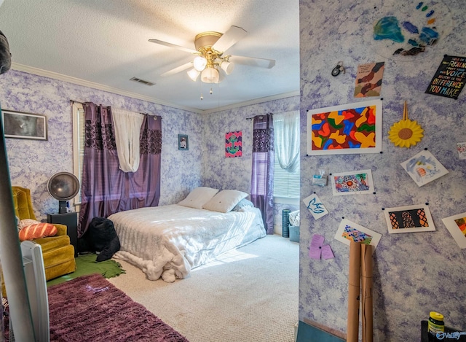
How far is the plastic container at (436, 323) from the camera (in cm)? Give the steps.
Endpoints: (436, 311), (436, 337)
Physical size ≈ 10.0 cm
Size in pixels = 337 - 311 = 26 px
Focal length ≈ 240 px
Distance = focal length · physical size / size in pixels = 240 · 10.0 / 26 = 92.3 cm
